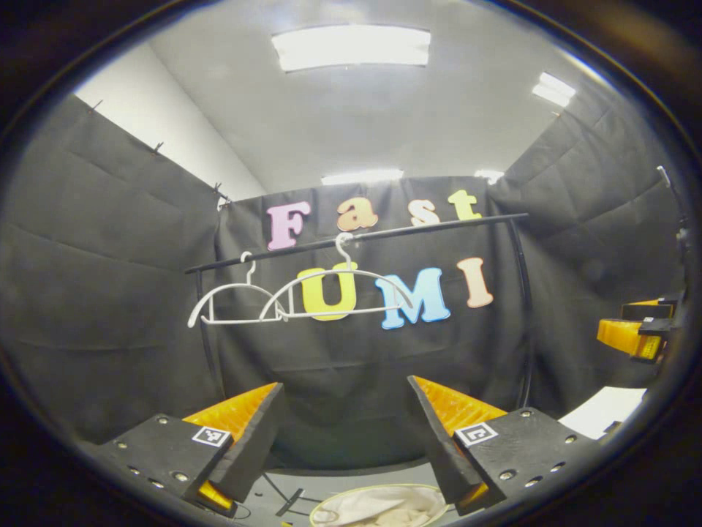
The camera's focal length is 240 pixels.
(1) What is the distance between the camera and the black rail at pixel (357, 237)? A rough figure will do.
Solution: 0.5m
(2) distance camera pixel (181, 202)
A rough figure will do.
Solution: 1.1m
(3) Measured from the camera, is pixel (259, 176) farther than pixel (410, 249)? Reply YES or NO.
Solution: YES
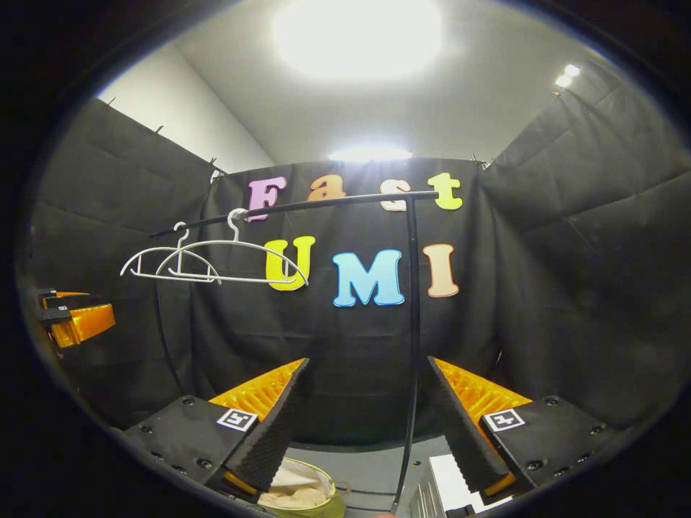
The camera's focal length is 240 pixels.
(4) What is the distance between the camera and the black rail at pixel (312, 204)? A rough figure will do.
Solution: 0.5m
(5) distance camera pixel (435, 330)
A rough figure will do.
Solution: 1.0m
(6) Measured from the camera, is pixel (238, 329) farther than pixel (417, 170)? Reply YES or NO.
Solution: NO
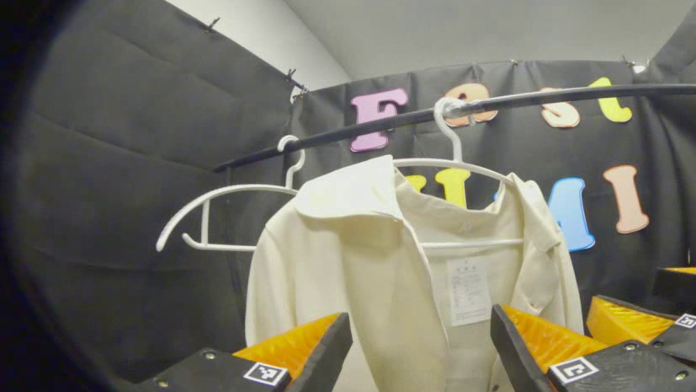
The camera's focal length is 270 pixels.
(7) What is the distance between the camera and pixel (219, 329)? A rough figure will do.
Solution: 0.8m
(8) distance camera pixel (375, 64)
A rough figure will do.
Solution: 2.7m
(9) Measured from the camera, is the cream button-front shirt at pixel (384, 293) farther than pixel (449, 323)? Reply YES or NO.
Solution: NO
